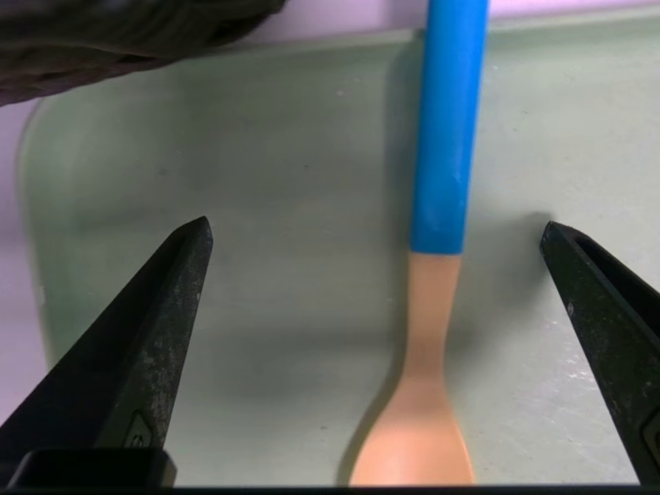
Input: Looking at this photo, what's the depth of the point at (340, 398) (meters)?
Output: 0.140 meters
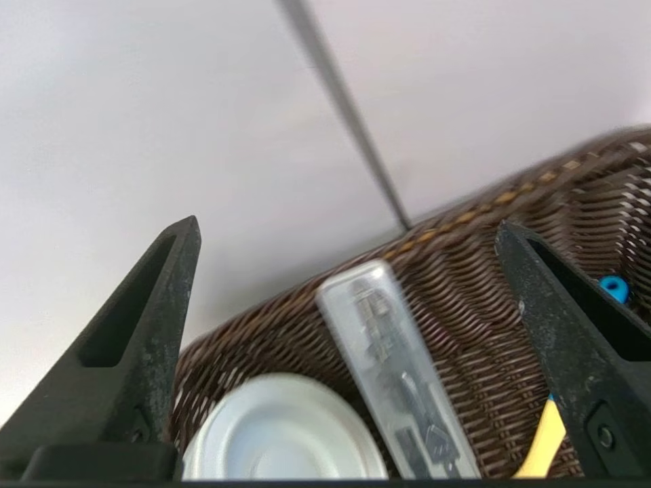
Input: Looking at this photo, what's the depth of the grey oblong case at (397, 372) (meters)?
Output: 0.213 meters
